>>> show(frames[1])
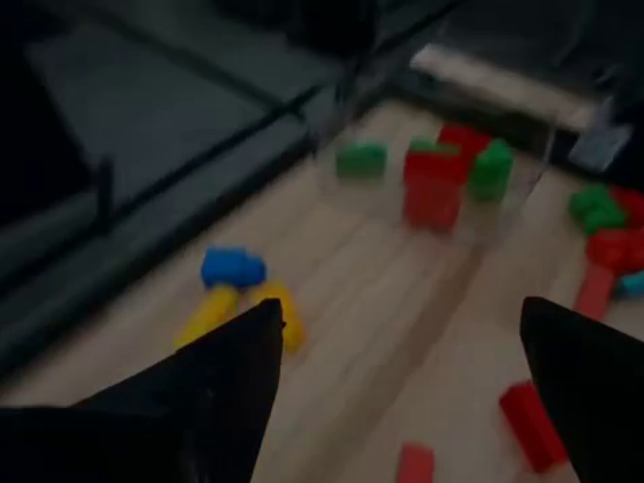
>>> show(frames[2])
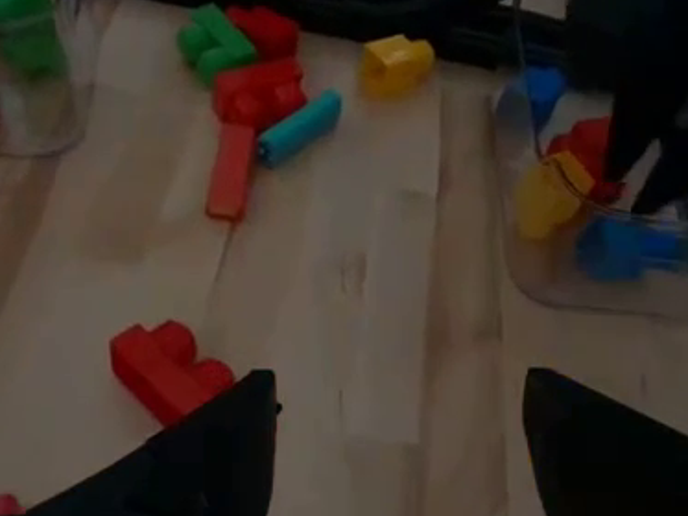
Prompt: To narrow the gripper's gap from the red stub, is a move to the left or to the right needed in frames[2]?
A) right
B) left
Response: B

